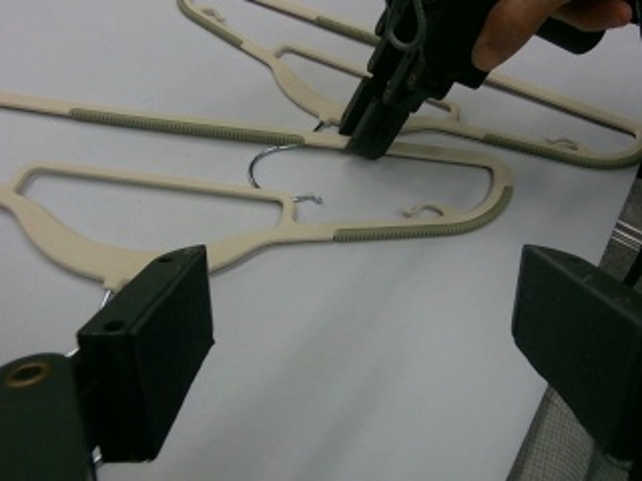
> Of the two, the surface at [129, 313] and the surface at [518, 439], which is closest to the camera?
The surface at [129, 313] is closer to the camera.
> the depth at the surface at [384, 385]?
It's roughly 18.8 cm from the lens.
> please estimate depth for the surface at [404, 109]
I'd estimate 24.6 cm.
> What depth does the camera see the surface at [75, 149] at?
26.2 cm or so.
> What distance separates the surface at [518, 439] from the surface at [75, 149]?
They're about 28.0 cm apart.
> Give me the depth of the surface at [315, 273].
Its depth is about 22.2 cm.
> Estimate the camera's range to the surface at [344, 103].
Close to 31.5 cm.
